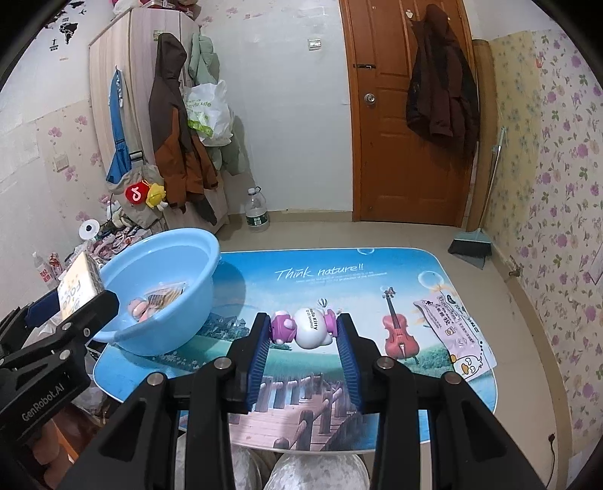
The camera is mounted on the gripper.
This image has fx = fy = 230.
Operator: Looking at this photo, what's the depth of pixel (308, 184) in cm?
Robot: 161.8 cm
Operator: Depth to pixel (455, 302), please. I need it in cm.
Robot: 29.9 cm
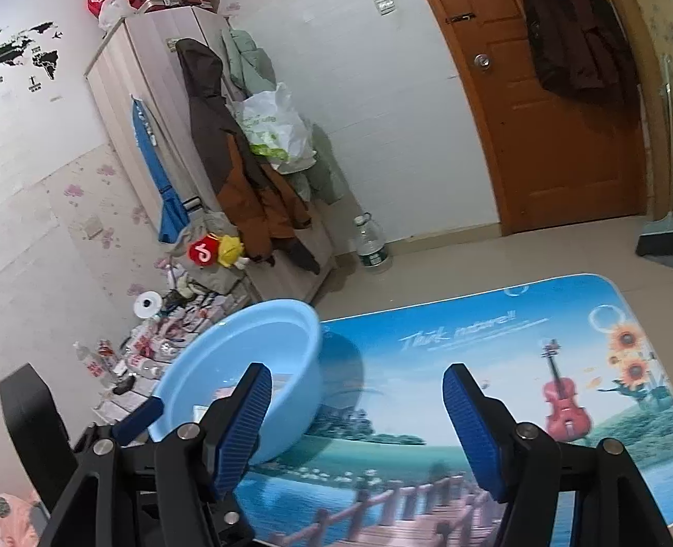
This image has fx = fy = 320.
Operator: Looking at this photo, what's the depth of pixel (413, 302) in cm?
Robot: 141.2 cm
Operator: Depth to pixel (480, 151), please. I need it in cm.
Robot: 135.3 cm
